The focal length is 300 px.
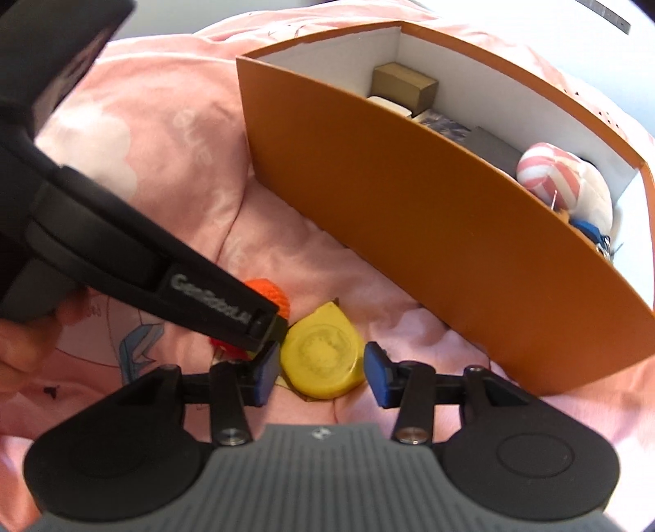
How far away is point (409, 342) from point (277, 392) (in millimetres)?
85

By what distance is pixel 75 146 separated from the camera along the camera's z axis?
0.449 ft

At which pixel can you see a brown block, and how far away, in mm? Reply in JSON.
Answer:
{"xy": [403, 88], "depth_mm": 259}

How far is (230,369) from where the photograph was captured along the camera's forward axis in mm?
94

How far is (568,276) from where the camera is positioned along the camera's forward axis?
9.6 cm

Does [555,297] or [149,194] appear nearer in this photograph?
[555,297]

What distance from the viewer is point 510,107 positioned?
0.23m

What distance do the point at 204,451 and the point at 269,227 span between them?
0.19 metres

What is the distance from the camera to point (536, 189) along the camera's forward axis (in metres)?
0.19

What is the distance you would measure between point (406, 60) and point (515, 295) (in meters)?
0.29

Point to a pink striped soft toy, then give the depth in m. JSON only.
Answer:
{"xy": [550, 174], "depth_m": 0.175}

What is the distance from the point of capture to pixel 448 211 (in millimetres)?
128

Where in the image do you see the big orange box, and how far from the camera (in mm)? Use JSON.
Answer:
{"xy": [409, 212], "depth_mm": 148}

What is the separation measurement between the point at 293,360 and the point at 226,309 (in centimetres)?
9.0

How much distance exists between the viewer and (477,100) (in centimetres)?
24.9

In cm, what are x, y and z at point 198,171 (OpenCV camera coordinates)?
(-8.9, -7.4, 19.6)

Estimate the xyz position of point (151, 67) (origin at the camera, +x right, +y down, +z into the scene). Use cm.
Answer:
(-14.2, -17.1, 17.8)

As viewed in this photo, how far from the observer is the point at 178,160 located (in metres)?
0.18

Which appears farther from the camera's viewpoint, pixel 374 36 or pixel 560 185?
pixel 374 36

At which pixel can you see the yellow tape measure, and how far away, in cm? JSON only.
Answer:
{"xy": [323, 360], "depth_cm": 16.5}

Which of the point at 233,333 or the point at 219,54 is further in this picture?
the point at 219,54
